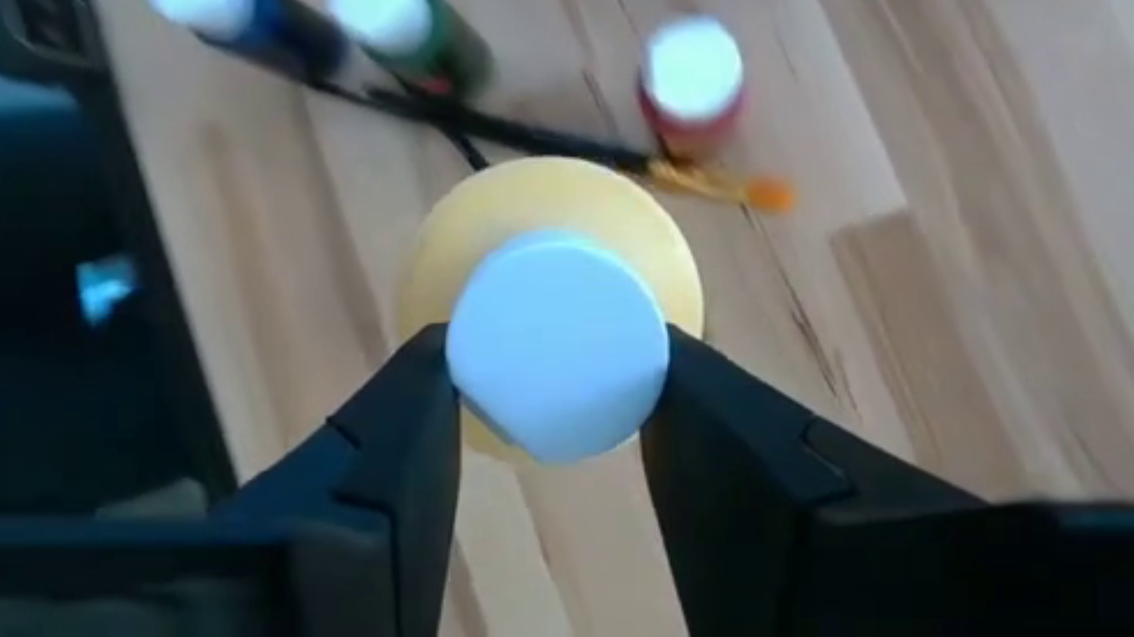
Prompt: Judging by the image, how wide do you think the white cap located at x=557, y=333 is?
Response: 2.7 cm.

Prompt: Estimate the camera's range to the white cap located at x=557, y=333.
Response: 8.9 cm.

